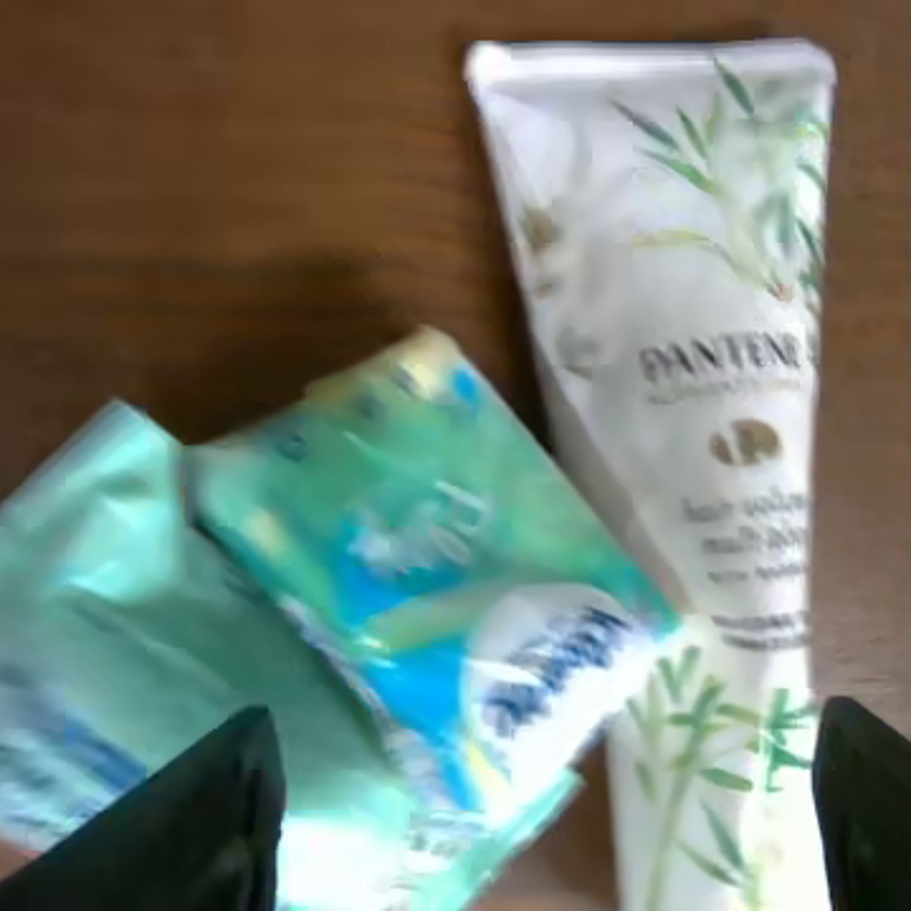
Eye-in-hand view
**If a banner gradually covered the image from the top down, which of the white Pantene tube at [699, 433] or the small teal-and-blue packet at [431, 588] would be hidden first?**
the white Pantene tube

**In standard pixel coordinates, does the small teal-and-blue packet at [431, 588] have a larger x-coordinate than the white Pantene tube at [699, 433]?**
no

**If y increases upward from the bottom of the image, is the y of the white Pantene tube at [699, 433] minus the y of the small teal-and-blue packet at [431, 588] negative or positive?**
positive

**If the photo were mistakenly rotated 180 degrees and then flipped left-to-right, which side of centre would the white Pantene tube at [699, 433] be on, right or left?**
right

